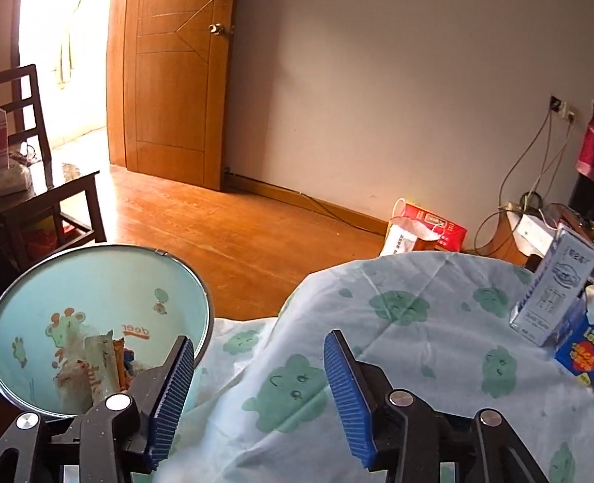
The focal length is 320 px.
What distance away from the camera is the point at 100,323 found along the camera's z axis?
13.65 inches

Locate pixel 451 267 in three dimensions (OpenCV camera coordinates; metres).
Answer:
(0.200, 0.031, 0.377)

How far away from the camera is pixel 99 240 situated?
1.005 meters

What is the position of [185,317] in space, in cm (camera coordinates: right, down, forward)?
(-12.3, 8.4, 33.3)

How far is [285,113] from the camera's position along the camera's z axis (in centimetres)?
166.9

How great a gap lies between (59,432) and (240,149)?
75.29 inches

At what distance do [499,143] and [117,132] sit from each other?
2.395m

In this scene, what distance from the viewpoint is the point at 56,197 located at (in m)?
0.783

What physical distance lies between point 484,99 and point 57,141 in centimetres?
367.9

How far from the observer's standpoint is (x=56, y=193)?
776mm

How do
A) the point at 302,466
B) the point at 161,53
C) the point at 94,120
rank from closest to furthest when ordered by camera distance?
the point at 302,466, the point at 161,53, the point at 94,120

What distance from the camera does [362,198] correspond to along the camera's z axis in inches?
68.71

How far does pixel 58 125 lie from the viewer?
2.521 meters

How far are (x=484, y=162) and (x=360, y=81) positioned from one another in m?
0.741

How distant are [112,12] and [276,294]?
2.135 metres

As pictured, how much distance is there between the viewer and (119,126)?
190.4 centimetres

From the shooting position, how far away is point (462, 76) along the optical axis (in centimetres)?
125.5

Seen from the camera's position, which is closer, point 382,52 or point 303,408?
point 303,408

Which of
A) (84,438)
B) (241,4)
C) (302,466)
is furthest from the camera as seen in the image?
(241,4)

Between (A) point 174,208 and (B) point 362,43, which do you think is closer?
(B) point 362,43

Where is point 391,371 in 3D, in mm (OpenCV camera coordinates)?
(77, 100, 229)

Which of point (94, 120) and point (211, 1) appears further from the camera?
point (94, 120)

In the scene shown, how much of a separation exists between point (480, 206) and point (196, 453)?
1.726m
